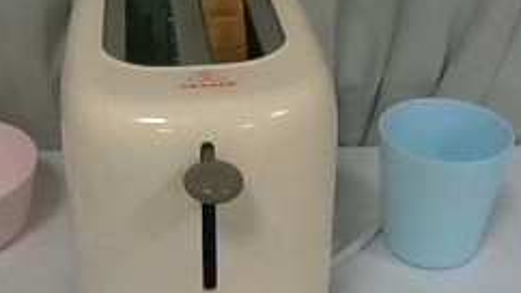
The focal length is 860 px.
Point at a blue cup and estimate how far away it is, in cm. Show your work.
Location: (433, 214)
Edge pixels: (446, 100), (446, 268)
Size in pixels = 268 − 100 = 168 px
Physical size ≈ 10.1 cm
Depth = focal length × physical size / size in pixels = 860 × 10.1 / 168 = 51.7 cm
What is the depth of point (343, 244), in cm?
52.9
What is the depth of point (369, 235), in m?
0.53
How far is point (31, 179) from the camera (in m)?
0.53
